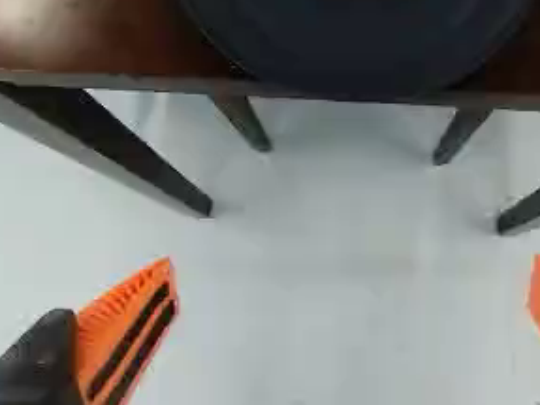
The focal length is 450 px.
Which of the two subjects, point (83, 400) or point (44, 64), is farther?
point (44, 64)

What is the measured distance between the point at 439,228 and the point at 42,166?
89.9 cm

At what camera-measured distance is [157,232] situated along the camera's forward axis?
104.5 centimetres

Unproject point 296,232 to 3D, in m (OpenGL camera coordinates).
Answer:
(0.061, -0.066, -1.000)

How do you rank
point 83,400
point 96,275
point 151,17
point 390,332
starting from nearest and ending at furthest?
point 83,400 → point 151,17 → point 390,332 → point 96,275

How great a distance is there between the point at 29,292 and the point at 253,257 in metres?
0.473

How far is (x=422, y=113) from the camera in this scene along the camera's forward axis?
1.006m

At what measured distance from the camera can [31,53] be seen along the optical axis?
0.337 m

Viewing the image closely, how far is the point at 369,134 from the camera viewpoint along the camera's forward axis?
101.5 cm

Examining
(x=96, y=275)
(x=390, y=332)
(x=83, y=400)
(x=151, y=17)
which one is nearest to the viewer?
(x=83, y=400)

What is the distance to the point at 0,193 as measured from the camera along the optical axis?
111.8cm

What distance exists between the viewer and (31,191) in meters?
1.107

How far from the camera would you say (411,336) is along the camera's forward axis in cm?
92.2

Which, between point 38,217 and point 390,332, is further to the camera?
point 38,217

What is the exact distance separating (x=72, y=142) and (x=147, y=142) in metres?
0.551

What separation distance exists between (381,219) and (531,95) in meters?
0.712

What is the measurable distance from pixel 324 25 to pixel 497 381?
34.24 inches

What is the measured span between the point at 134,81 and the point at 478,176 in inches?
33.35

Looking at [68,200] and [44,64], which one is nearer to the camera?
[44,64]

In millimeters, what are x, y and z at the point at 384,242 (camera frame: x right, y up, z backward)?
(252, -87, -965)

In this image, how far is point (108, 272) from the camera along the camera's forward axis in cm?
104.4

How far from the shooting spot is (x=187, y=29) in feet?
1.062

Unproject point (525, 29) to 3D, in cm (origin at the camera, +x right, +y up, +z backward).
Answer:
(17.9, 12.2, -28.5)
